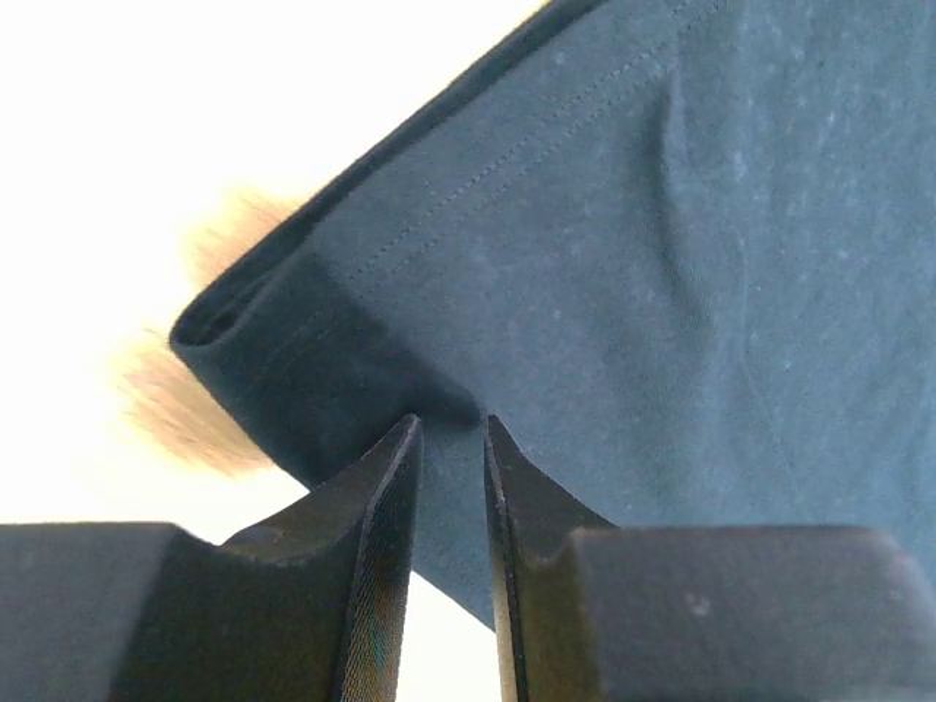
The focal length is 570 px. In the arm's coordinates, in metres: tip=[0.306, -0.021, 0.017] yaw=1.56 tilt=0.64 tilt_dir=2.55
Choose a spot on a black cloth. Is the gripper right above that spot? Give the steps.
Black cloth: at (648, 242)
Spot straight below the gripper: (441, 423)
Error right in the image ≈ 0.062 m
Error up in the image ≈ 0.045 m
Image right, in the arm's axes = (cos(yaw), sin(yaw)) = (cos(1.56), sin(1.56)) = (0.011, 1.000)
Image up, in the arm's axes = (-sin(yaw), cos(yaw)) = (-1.000, 0.011)
Move = error right · image right + error up · image up = 0.062 · (0.011, 1.000) + 0.045 · (-1.000, 0.011) = (-0.044, 0.062) m
Goal = tip + move = (0.306, -0.021) + (-0.044, 0.062) = (0.262, 0.041) m
Distance to move = √((-0.044)² + 0.062²) = 0.076 m
Lined up (within 0.02 m)? 0.076 ≥ 0.02, so no
